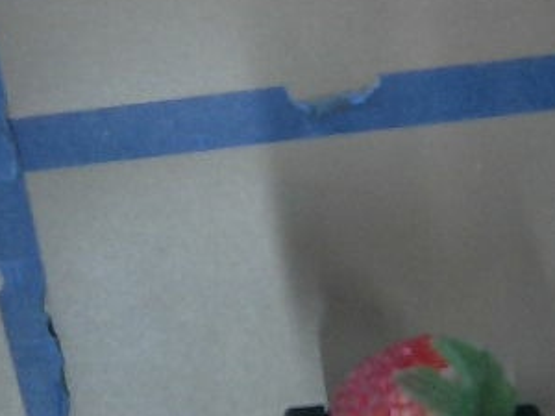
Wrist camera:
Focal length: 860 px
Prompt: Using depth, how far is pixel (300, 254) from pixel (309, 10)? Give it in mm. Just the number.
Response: 44

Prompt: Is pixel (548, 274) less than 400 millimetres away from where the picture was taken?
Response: Yes

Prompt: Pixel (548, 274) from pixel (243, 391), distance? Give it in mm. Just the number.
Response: 62

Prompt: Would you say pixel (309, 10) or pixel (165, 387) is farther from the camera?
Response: pixel (165, 387)

